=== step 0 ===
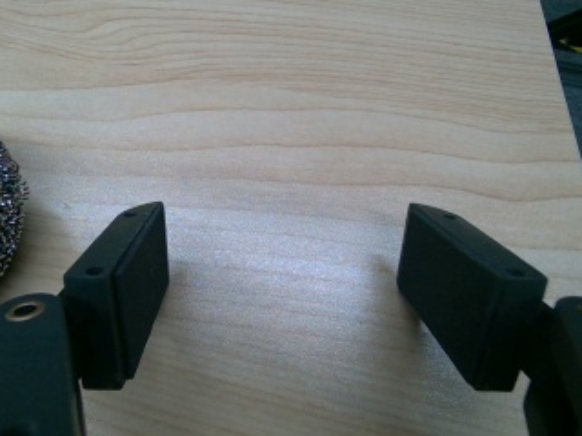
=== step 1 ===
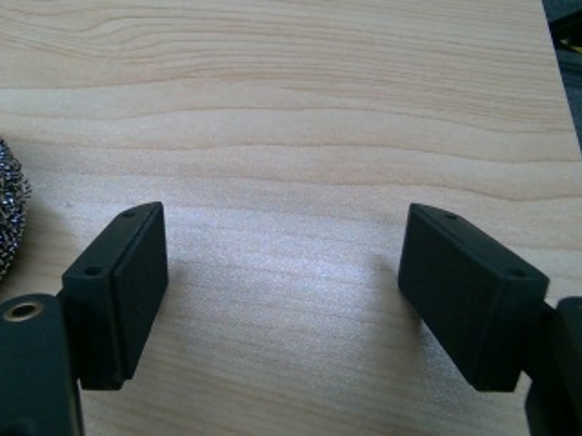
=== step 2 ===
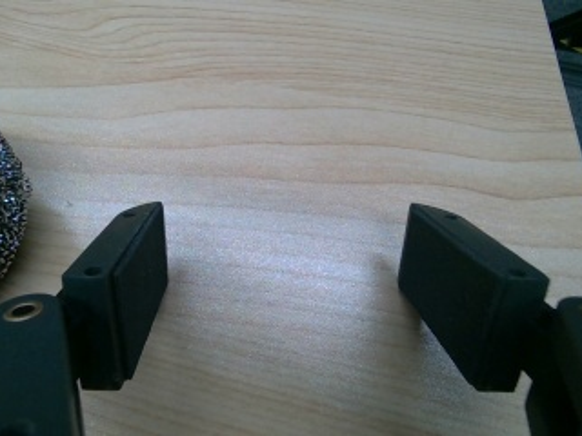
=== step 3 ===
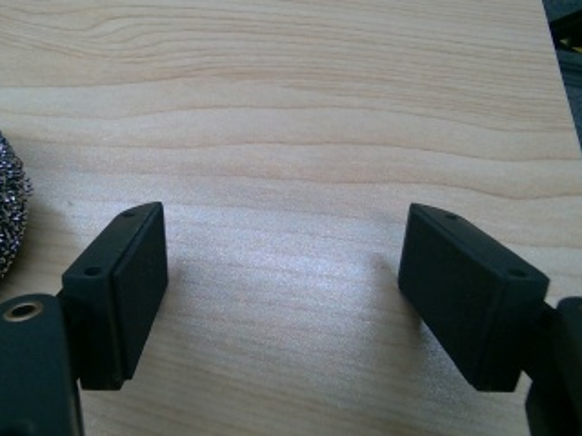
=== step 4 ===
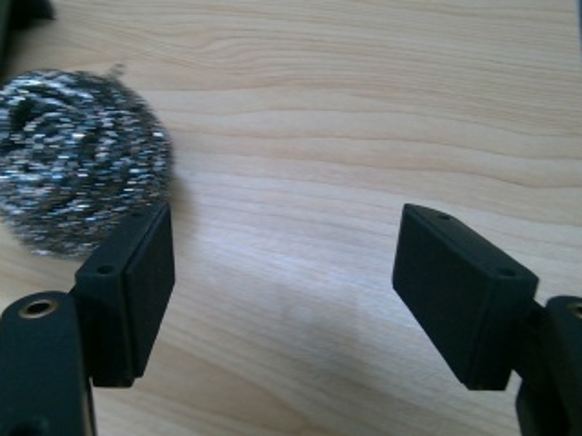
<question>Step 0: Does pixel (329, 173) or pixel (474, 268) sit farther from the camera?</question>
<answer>pixel (329, 173)</answer>
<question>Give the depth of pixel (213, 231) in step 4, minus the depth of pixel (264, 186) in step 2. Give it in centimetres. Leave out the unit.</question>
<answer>2.9</answer>
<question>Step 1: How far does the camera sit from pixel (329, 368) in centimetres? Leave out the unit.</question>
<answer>10.1</answer>
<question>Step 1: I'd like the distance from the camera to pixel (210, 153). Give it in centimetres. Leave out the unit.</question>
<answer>12.8</answer>
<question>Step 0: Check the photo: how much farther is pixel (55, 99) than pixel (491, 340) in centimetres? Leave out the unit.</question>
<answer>6.2</answer>
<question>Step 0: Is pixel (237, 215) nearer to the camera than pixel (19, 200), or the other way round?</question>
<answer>pixel (19, 200)</answer>
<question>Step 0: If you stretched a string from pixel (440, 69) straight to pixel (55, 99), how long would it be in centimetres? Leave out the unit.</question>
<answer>14.2</answer>
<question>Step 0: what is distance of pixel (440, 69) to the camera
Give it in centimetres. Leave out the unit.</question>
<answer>15.4</answer>
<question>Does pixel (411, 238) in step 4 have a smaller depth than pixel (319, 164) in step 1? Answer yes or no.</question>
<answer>yes</answer>
